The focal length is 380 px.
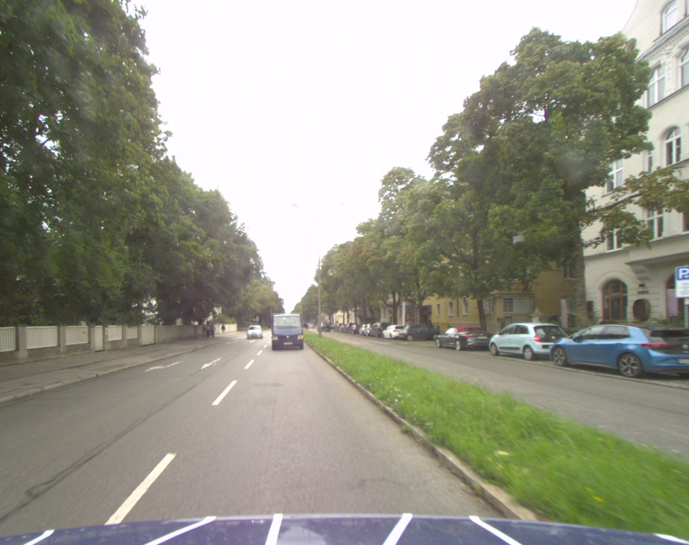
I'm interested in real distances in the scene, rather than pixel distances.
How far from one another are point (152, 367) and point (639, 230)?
21.9 m

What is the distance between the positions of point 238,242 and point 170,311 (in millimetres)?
9519

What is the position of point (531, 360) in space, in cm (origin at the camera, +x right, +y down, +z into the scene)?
(736, 366, 1671)

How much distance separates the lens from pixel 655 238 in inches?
928

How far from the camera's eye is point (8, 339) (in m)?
12.2

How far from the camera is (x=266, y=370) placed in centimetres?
1264

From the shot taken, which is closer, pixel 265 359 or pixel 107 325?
pixel 265 359

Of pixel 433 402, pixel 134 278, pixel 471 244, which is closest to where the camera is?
pixel 433 402

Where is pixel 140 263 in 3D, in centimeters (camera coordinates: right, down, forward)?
(-1315, -71, 2284)

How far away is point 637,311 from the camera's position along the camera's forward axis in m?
24.2

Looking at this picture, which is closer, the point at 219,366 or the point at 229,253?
the point at 219,366

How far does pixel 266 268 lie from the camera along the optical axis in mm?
37342

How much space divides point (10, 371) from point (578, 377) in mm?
18787

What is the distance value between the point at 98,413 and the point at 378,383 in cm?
580

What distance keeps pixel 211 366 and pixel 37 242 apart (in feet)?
25.3

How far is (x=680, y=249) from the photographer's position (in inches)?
864

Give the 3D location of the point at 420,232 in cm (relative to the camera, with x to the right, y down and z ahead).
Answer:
(478, -256, 2789)

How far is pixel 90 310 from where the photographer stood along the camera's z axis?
71.0 feet

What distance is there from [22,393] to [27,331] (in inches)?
260

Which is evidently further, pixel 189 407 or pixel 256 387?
pixel 256 387

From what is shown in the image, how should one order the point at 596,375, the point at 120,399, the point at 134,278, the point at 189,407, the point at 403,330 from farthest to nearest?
the point at 403,330
the point at 134,278
the point at 596,375
the point at 120,399
the point at 189,407

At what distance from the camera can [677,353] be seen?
11.7 m

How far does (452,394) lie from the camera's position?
6745 mm
